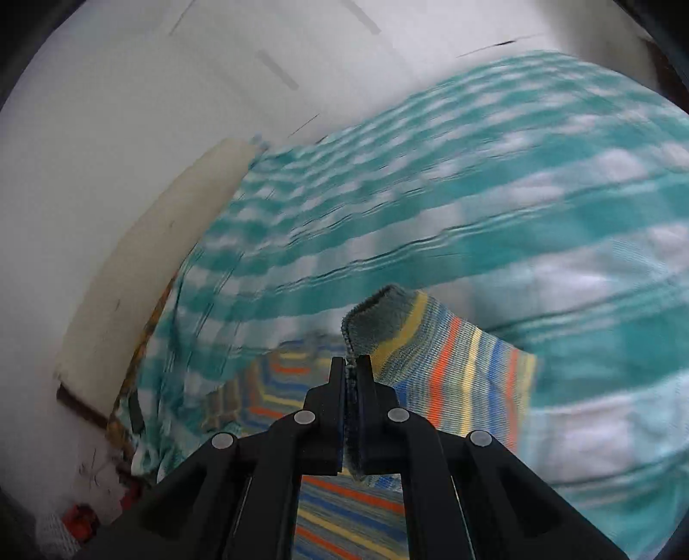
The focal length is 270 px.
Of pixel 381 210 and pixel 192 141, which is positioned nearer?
pixel 381 210

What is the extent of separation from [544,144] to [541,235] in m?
0.235

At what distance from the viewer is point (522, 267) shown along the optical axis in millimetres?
263

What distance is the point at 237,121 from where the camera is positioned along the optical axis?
1.575m

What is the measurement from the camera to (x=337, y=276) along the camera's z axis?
0.510 m

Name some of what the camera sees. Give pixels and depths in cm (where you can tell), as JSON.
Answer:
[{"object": "white wall", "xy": [107, 129]}, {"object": "cream headboard", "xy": [142, 267], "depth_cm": 81.2}]

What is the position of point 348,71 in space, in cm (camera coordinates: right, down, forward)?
(-0.1, -157.5, 135.6)

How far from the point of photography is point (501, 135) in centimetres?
41.2

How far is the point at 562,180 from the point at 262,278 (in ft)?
2.421

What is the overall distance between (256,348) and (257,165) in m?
1.118

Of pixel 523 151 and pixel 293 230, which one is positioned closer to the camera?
pixel 523 151

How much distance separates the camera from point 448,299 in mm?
319

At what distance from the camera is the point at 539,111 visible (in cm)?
36.4

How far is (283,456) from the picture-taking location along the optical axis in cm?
6.2

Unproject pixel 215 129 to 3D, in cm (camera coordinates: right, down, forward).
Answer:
(-95.2, -119.4, 143.6)

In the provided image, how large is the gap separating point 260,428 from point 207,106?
2055mm

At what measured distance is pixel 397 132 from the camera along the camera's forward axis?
799 mm

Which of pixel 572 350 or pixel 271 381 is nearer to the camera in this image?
pixel 572 350
